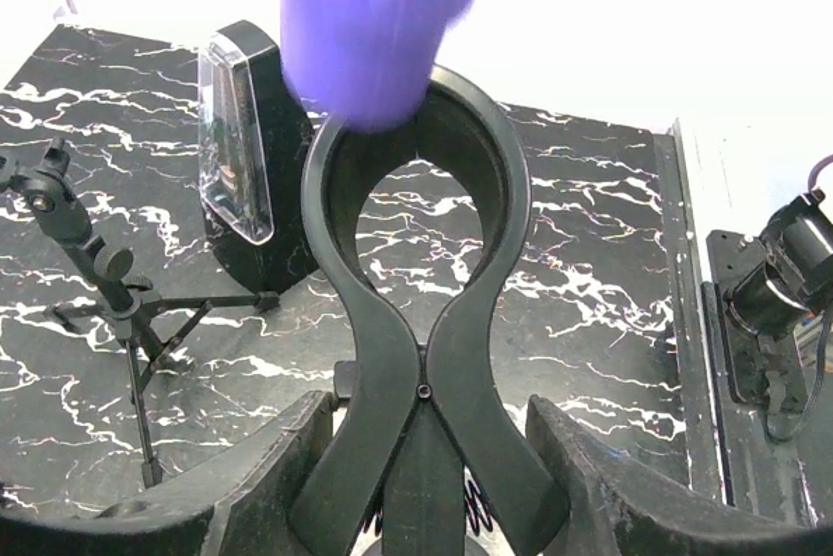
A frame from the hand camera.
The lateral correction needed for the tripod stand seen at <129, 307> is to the left.
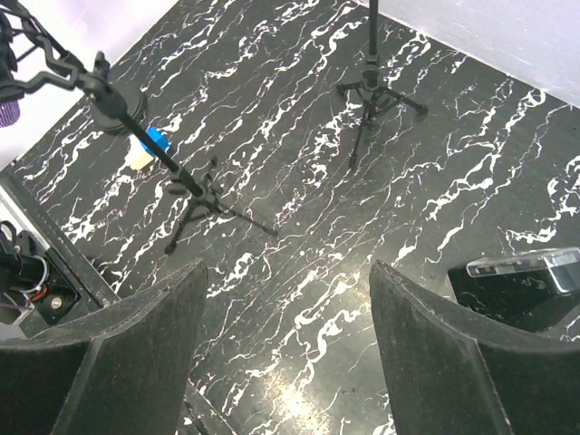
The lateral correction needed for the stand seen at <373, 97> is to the right.
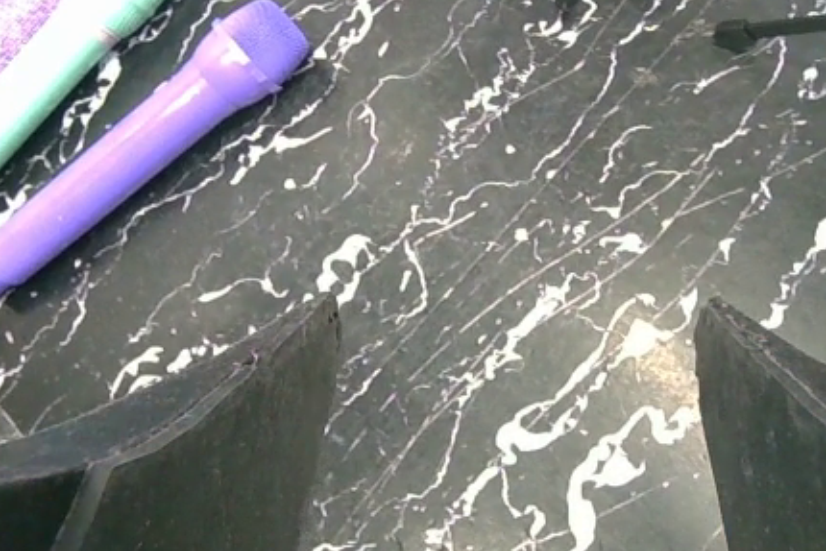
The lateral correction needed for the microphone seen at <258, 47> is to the left.
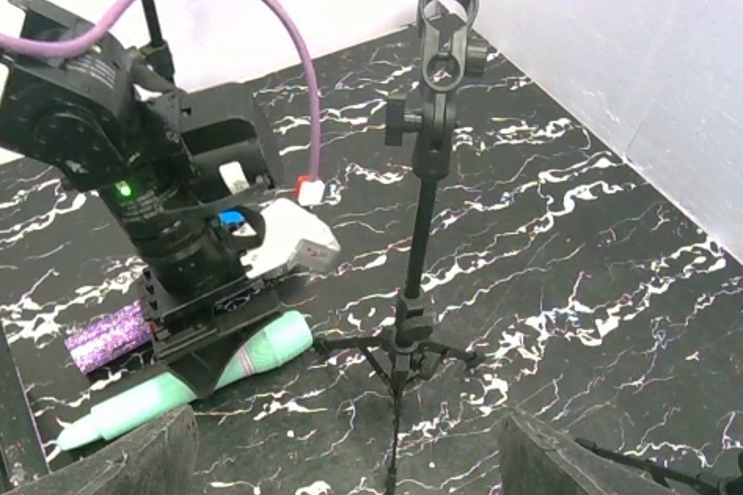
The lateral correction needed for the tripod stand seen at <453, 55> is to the right.
